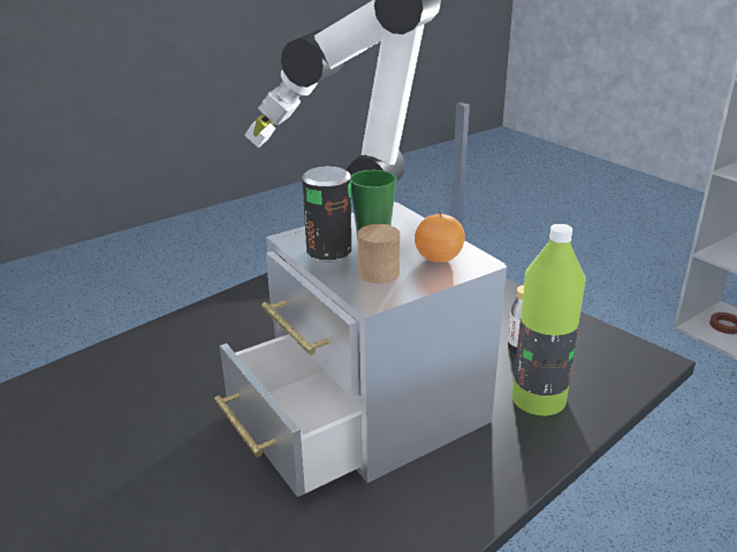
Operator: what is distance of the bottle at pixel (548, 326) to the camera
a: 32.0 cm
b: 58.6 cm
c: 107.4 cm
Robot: c
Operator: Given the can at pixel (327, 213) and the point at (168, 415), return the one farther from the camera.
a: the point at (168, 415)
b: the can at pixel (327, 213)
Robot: a
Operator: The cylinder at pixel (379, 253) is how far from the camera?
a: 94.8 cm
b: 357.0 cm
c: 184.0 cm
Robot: a
